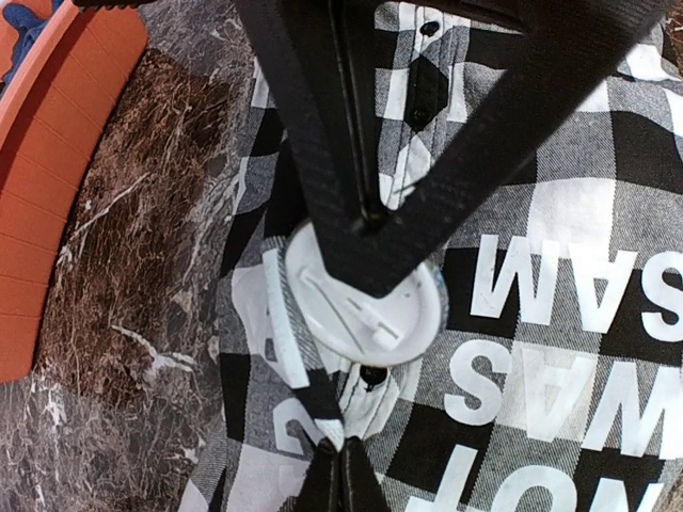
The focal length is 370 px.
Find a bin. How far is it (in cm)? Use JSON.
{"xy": [53, 160], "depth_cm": 19.7}
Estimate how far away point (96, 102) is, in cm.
22.2
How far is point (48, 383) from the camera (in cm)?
21.0
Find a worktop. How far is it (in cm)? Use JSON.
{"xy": [128, 213], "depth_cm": 22.4}
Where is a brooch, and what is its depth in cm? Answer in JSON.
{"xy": [375, 319], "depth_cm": 8.4}
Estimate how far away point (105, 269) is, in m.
0.218
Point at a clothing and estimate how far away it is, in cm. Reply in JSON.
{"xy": [598, 213], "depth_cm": 12.5}
